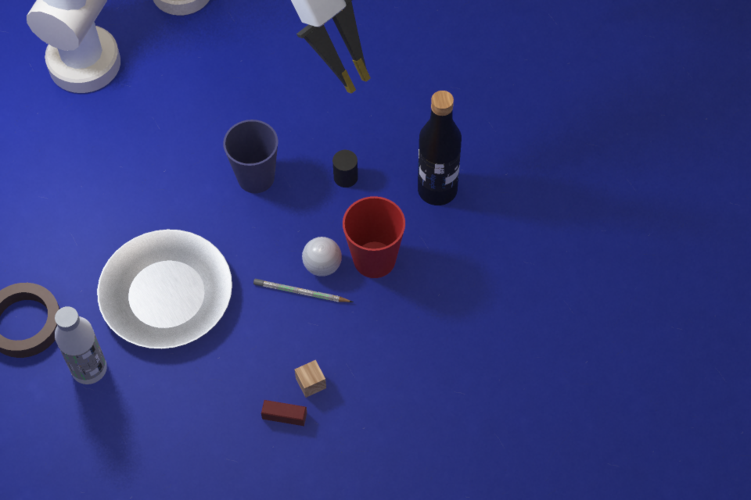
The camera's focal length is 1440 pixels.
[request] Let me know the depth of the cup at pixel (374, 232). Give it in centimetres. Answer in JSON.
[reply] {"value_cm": 209}
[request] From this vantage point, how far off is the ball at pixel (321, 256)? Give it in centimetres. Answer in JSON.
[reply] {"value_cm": 205}
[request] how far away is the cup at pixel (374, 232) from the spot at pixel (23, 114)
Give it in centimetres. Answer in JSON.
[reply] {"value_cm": 59}
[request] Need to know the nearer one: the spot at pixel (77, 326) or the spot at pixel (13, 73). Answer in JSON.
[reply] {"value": "spot at pixel (77, 326)"}
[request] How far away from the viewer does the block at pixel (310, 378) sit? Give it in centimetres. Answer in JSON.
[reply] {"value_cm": 198}
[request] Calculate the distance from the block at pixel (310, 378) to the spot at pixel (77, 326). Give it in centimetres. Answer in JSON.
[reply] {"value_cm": 32}
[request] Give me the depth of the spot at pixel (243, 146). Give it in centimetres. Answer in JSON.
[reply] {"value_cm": 215}
